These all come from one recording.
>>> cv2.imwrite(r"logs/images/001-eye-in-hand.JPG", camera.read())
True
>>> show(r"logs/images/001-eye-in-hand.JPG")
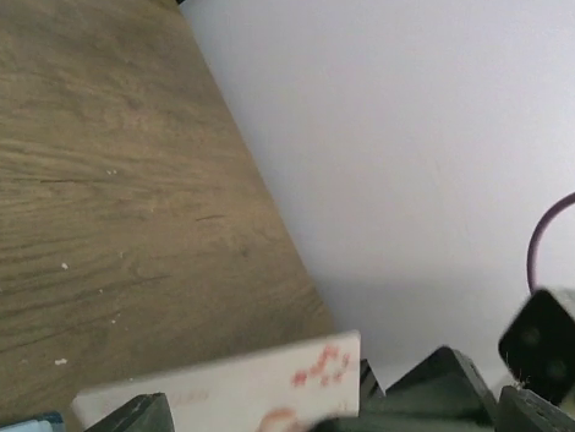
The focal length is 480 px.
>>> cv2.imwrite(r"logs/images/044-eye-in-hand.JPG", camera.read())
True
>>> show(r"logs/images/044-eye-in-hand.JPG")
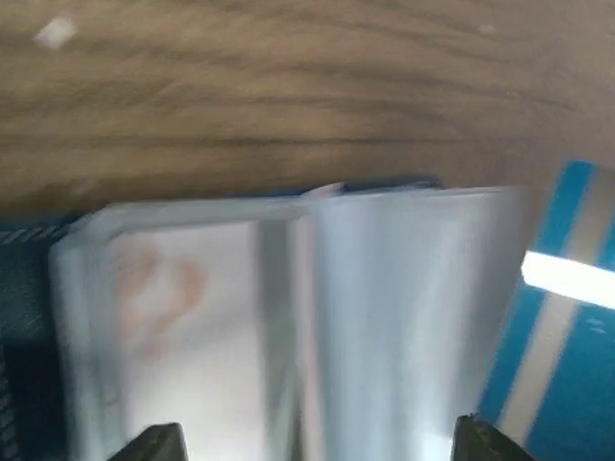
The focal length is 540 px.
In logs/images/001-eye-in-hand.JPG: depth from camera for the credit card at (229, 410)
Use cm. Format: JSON {"answer_cm": 15.5}
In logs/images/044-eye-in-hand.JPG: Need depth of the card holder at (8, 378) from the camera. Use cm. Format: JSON {"answer_cm": 9.6}
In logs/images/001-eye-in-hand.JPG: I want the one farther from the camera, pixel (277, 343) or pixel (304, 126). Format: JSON {"answer": "pixel (304, 126)"}
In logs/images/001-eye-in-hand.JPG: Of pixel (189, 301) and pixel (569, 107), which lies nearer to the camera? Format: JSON {"answer": "pixel (189, 301)"}
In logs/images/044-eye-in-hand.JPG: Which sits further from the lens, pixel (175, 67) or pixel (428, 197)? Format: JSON {"answer": "pixel (428, 197)"}
